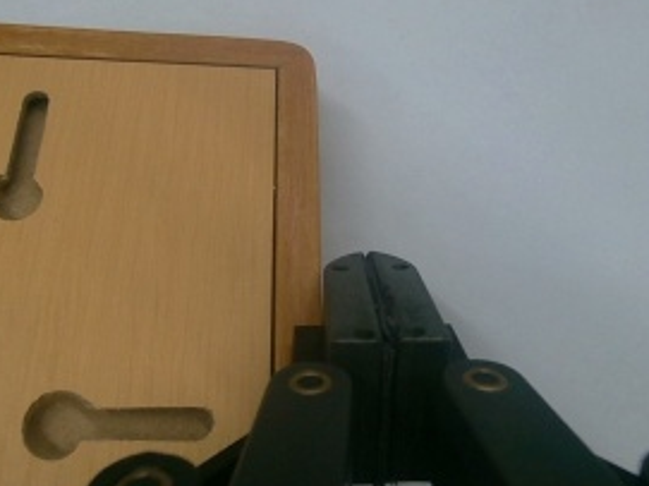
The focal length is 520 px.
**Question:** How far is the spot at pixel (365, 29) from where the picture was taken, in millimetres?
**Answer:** Estimated at 155 mm.

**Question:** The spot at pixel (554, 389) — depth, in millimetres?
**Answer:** Approximately 116 mm.

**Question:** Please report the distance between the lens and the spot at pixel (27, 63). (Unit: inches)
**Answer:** About 4.5 in from the camera.

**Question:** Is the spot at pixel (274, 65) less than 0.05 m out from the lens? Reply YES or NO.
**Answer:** NO

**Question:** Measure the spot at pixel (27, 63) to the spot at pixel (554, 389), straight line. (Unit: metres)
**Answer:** ~0.137 m

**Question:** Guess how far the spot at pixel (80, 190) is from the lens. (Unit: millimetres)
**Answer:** The depth is 102 mm.

